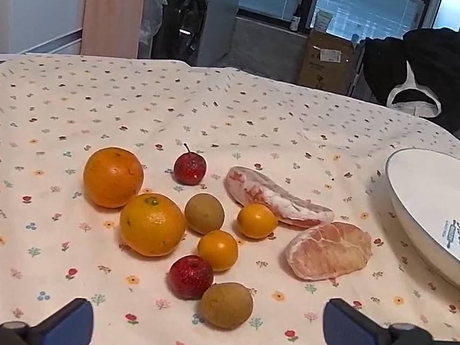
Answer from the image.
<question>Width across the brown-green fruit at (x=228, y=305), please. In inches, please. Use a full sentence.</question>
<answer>The breadth of the brown-green fruit at (x=228, y=305) is about 1 inch.</answer>
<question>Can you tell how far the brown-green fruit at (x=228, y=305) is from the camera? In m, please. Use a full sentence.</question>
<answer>The distance from the camera to the brown-green fruit at (x=228, y=305) is 0.21 meters.</answer>
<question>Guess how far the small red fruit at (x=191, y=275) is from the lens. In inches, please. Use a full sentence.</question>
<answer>In this image, the depth of the small red fruit at (x=191, y=275) is roughly 9 inches.</answer>
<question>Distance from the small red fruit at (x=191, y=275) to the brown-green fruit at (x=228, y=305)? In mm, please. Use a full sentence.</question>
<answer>Measured in 3D, the distance from the brown-green fruit at (x=228, y=305) to the small red fruit at (x=191, y=275) is 28 millimeters.</answer>
